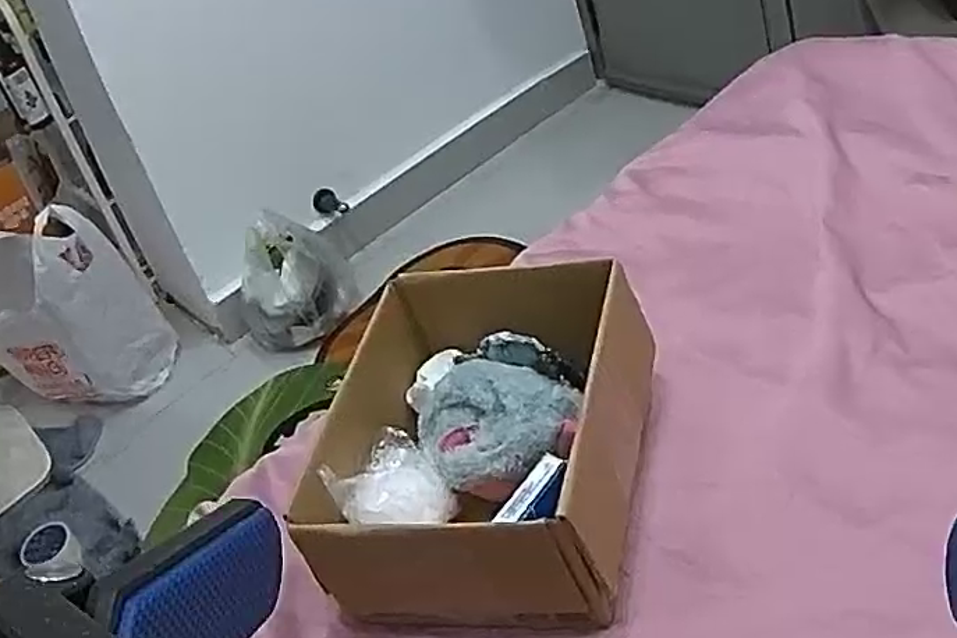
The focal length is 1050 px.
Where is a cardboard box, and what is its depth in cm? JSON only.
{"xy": [467, 574], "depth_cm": 49.1}
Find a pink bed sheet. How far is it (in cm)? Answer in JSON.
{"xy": [931, 279], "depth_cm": 66.1}
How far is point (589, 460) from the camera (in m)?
0.509
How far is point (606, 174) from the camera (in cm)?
181.1
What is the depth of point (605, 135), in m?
1.910
